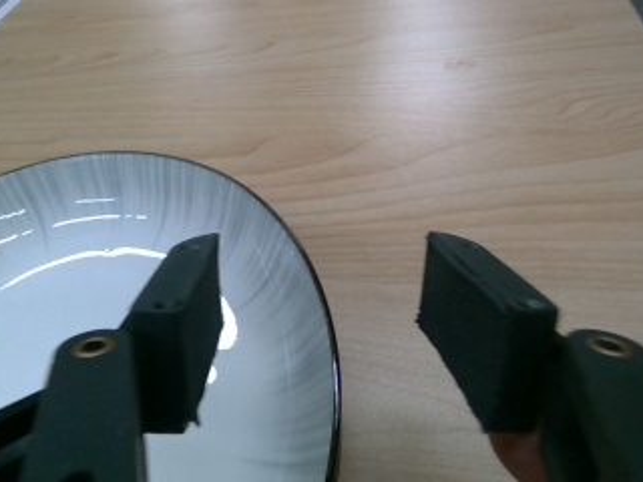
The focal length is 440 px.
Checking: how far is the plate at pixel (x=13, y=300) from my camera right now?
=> 15.9 cm
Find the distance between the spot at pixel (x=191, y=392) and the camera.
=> 7.4 cm
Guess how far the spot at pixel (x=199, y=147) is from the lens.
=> 23.2 cm
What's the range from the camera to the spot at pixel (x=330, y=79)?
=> 25.7 cm
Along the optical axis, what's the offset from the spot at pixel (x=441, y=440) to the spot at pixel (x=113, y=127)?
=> 11.1 cm
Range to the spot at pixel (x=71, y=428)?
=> 5.0 cm
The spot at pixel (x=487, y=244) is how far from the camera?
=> 18.1 cm
